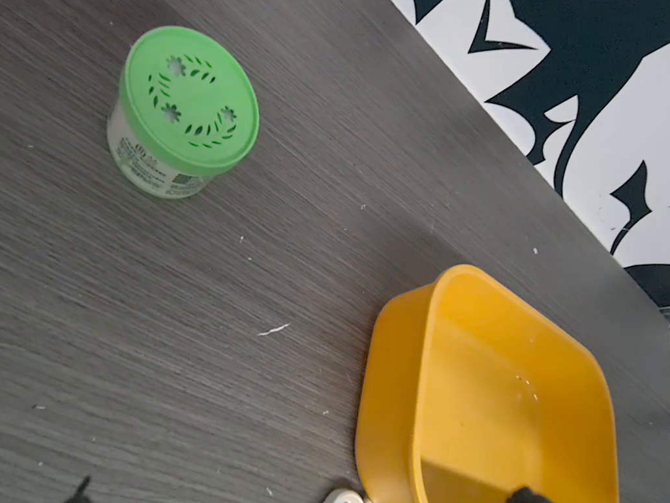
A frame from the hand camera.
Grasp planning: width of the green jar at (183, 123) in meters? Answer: 0.068
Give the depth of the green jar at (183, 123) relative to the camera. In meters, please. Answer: 0.209
